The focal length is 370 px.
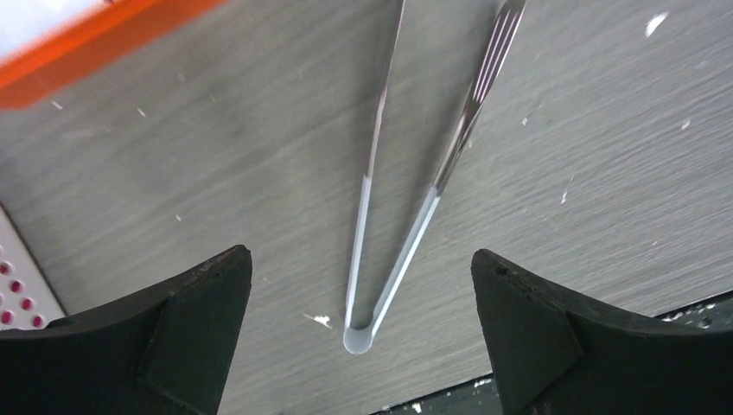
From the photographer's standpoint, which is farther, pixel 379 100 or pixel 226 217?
pixel 226 217

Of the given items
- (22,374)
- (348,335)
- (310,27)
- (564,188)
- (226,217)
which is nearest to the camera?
(22,374)

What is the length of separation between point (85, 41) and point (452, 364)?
1.035 ft

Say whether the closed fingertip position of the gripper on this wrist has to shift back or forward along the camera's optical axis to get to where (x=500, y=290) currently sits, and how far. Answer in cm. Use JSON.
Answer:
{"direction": "back", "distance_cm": 3.3}

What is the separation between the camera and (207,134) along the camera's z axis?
241 millimetres

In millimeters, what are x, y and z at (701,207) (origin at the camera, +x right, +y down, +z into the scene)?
(216, -2, 238)

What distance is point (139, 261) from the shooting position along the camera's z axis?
27.7cm

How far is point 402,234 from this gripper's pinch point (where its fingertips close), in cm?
11.1

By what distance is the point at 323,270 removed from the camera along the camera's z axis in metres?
0.270

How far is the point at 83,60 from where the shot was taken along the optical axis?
0.694 feet

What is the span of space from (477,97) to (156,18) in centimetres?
18.4

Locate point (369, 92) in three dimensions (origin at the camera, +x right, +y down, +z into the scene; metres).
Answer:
(0.002, -0.072, 0.227)

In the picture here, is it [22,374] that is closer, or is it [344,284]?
[22,374]

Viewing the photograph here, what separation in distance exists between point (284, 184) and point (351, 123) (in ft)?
0.199

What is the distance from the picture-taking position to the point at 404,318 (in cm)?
28.0

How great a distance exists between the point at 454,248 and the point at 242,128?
162mm

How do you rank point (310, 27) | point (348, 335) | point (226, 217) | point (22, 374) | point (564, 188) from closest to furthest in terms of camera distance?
point (22, 374), point (310, 27), point (564, 188), point (226, 217), point (348, 335)

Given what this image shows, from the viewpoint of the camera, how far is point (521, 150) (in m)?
0.233

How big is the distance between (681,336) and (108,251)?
0.325 m

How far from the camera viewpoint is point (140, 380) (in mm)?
77

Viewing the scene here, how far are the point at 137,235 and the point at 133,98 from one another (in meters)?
0.097

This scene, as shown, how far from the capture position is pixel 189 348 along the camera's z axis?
0.097m

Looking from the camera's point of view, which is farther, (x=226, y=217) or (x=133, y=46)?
(x=226, y=217)

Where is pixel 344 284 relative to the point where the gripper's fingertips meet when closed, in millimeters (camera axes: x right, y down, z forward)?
(-13, 37, 124)

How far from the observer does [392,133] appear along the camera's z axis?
0.770ft

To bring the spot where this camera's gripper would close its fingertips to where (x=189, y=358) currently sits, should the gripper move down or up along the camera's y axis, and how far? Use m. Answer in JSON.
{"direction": "down", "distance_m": 0.021}

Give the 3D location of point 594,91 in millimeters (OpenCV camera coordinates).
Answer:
(135, -70, 219)
